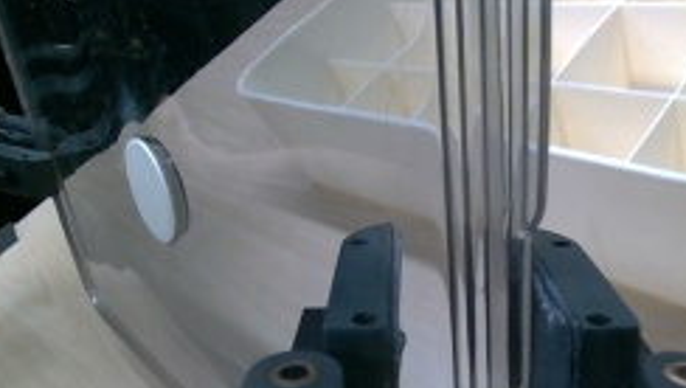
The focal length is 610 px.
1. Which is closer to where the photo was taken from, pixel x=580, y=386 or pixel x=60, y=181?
pixel x=580, y=386
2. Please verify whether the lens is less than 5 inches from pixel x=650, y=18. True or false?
false
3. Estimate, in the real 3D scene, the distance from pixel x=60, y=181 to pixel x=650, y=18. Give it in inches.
11.6
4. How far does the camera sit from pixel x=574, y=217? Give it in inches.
8.5
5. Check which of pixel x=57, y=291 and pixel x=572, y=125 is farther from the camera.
pixel x=57, y=291
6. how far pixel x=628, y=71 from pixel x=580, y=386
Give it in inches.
10.9
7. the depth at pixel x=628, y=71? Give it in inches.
12.1
